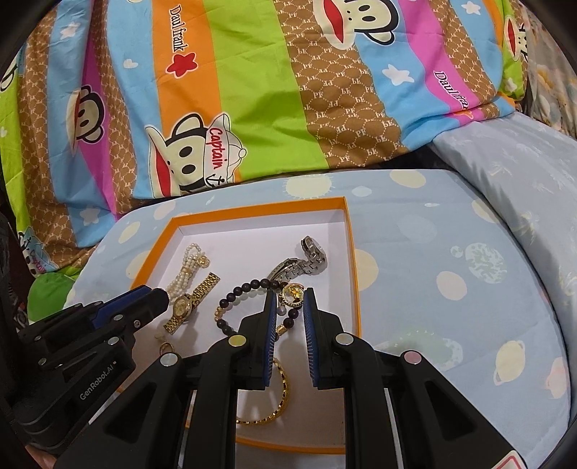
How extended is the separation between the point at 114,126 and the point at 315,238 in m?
0.601

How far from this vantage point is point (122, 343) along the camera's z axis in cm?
7.1

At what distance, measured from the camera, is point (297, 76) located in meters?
0.324

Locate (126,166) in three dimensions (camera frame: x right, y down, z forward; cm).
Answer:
(-39.8, -18.5, 41.3)

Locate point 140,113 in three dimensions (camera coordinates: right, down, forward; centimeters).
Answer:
(-31.0, -26.6, 32.6)

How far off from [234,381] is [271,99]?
407 mm

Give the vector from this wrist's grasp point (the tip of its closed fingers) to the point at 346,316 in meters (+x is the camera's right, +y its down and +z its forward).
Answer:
(0.041, 0.019, 0.027)

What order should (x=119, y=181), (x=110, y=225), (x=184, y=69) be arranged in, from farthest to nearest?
(x=110, y=225), (x=119, y=181), (x=184, y=69)

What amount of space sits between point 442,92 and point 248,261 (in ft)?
1.603

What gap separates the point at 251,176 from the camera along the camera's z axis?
37.4 centimetres

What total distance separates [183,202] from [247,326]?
0.311 m

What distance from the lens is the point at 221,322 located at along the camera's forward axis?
167mm

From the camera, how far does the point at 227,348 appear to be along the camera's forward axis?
0.229ft

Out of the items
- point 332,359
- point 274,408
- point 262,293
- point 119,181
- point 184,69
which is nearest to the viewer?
point 332,359

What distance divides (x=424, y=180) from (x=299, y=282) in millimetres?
221

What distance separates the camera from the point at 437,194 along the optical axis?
230 mm

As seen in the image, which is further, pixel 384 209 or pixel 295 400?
pixel 384 209

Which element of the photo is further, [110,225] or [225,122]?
[110,225]

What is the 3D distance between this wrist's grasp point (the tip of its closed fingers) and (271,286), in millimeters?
51

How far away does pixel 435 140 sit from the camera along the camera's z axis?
27.5 cm

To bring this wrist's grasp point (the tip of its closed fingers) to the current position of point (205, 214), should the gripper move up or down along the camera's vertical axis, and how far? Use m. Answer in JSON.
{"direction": "up", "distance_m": 0.069}

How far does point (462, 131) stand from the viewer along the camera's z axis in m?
0.265

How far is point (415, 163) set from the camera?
318 millimetres

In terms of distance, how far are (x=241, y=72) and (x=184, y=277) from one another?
379 millimetres

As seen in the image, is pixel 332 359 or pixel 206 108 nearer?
pixel 332 359

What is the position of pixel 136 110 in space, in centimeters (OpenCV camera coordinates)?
(-32.2, -27.7, 32.3)

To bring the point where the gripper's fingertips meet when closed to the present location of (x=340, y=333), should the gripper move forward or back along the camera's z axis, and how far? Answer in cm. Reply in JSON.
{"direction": "back", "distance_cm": 4.9}
